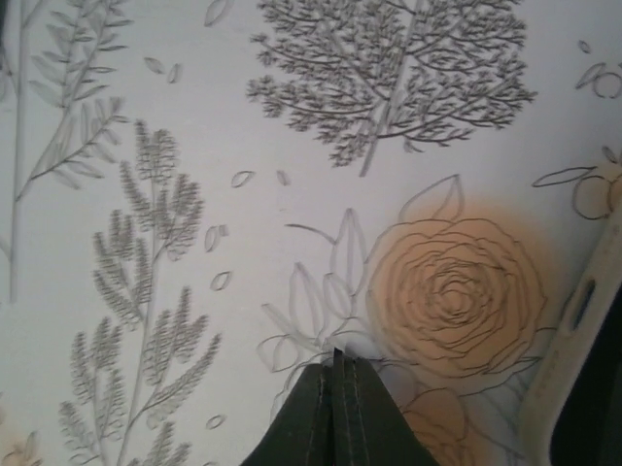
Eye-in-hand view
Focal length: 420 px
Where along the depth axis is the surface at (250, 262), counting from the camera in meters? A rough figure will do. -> 0.10
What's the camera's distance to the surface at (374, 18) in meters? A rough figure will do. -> 0.09
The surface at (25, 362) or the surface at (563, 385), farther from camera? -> surface at (25, 362)
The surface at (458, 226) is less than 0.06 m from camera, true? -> no
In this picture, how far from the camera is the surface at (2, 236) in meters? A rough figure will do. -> 0.11
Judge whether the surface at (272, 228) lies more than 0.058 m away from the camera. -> yes
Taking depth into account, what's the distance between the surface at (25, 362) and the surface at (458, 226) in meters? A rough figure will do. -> 0.11
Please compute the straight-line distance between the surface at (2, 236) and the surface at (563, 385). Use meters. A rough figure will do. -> 0.14
